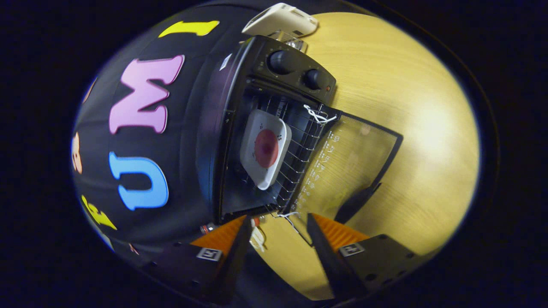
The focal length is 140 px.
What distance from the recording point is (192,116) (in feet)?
1.491

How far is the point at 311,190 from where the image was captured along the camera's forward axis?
0.248 m

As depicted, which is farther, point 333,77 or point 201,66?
point 201,66

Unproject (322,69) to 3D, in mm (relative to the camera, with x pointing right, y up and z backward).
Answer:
(69, 155, -166)

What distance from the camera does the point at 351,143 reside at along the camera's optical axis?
20.7 cm

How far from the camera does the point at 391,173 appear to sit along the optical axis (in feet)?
0.512

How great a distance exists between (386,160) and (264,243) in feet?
1.263

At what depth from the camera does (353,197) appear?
0.643 ft

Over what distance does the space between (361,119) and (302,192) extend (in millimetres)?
191

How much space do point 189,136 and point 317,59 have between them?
54.7cm

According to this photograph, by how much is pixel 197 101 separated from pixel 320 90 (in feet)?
1.593

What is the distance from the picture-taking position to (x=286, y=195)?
0.825 feet

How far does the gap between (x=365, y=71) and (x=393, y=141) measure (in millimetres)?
167

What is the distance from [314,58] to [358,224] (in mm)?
431

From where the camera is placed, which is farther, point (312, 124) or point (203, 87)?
point (203, 87)

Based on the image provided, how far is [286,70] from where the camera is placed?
0.128 metres

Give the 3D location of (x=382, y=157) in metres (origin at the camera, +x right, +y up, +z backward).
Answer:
(0.165, -0.003, -0.170)

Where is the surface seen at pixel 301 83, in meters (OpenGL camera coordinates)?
(0.031, 0.110, -0.157)

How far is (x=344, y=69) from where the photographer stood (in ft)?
0.677

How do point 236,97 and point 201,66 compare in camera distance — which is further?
point 201,66

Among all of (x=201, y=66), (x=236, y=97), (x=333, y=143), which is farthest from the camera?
(x=201, y=66)

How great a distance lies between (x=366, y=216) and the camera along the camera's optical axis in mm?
174

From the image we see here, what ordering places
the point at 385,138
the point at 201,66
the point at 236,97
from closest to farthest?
the point at 236,97 < the point at 385,138 < the point at 201,66
